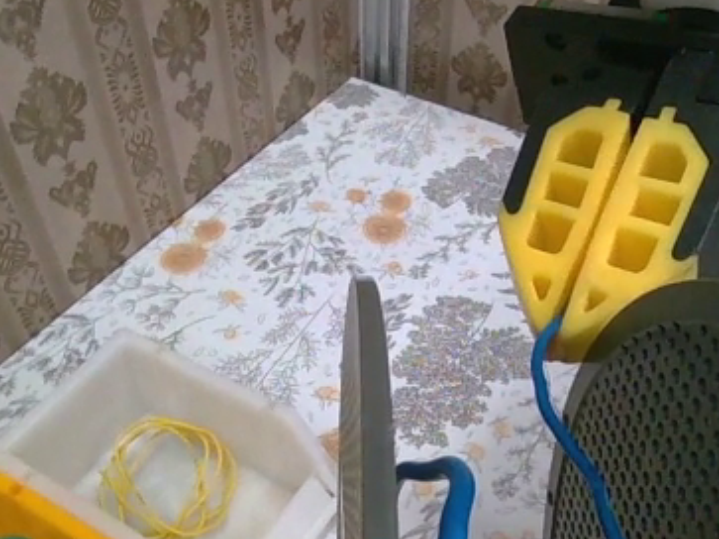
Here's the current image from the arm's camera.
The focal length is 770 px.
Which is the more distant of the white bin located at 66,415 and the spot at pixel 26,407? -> The spot at pixel 26,407.
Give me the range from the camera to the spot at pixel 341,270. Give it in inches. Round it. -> ~27 in.
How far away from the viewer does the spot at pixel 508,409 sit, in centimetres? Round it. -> ~56 cm.
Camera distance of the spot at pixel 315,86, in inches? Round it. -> ~34 in.
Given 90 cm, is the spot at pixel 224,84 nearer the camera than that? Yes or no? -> Yes.
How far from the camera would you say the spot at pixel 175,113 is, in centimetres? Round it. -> ~68 cm.
